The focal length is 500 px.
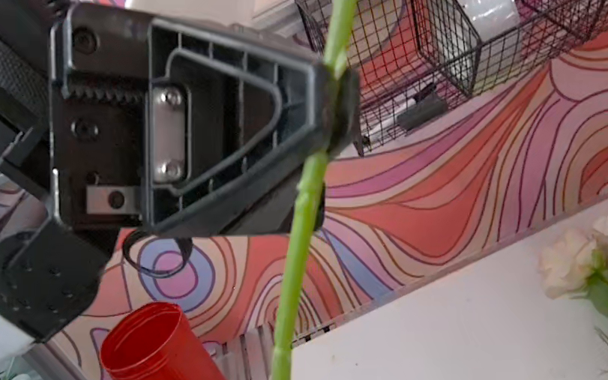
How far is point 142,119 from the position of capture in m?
0.18

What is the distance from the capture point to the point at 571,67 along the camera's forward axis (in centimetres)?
68.4

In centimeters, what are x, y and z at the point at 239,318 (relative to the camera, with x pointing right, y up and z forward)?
(-9.9, -18.3, 73.2)

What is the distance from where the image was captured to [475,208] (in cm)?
74.2

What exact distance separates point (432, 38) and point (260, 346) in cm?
44.1

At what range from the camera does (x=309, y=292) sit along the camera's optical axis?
0.74 m

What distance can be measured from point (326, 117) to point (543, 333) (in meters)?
0.55

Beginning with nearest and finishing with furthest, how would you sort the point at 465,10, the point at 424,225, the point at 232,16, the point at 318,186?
1. the point at 318,186
2. the point at 232,16
3. the point at 465,10
4. the point at 424,225

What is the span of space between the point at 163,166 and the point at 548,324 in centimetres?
54.4

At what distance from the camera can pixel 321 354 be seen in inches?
25.98

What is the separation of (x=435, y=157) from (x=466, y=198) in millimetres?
84

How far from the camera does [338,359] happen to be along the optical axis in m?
0.64

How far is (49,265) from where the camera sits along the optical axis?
244 millimetres

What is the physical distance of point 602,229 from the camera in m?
0.58

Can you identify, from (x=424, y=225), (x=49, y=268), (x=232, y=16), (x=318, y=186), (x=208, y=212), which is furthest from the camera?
(x=424, y=225)

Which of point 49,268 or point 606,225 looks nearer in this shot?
point 49,268

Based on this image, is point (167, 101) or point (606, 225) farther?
point (606, 225)

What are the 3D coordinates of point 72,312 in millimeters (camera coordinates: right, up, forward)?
(-124, -61, 256)

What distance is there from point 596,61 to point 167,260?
611mm

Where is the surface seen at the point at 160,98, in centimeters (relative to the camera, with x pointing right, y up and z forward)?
(-4.7, 2.7, 16.4)

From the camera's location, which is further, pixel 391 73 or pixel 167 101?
pixel 391 73

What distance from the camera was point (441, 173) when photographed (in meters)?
0.71

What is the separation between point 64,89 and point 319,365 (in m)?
0.55
